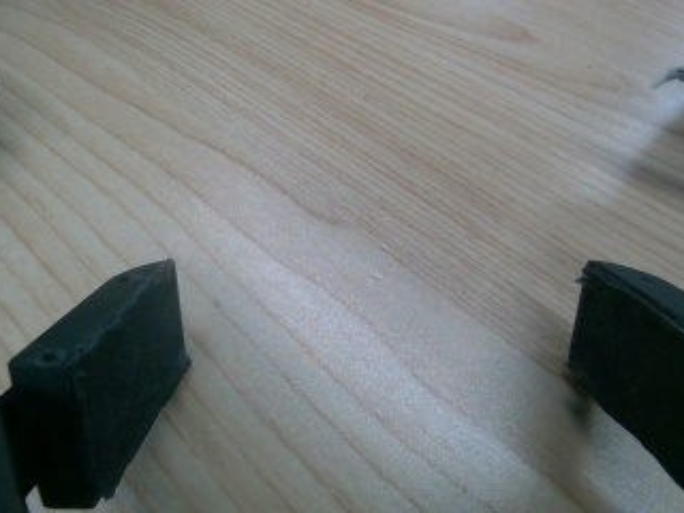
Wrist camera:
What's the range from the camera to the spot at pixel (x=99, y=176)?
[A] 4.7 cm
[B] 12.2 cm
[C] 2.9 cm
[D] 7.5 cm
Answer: B
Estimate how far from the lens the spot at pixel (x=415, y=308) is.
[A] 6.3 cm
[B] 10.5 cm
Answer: B
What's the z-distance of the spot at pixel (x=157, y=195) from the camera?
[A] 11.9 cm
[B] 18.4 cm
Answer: A
